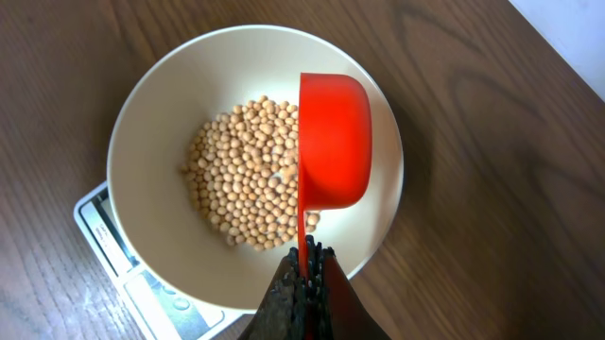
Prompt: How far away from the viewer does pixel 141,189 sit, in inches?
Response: 7.3in.

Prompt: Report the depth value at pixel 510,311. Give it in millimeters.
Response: 263mm.

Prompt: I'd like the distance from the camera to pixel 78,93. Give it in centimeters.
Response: 28.2cm.

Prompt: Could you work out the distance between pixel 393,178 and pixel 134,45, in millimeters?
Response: 271mm.

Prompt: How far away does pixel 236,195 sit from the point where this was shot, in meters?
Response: 0.224m.

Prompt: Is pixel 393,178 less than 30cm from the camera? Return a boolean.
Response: True

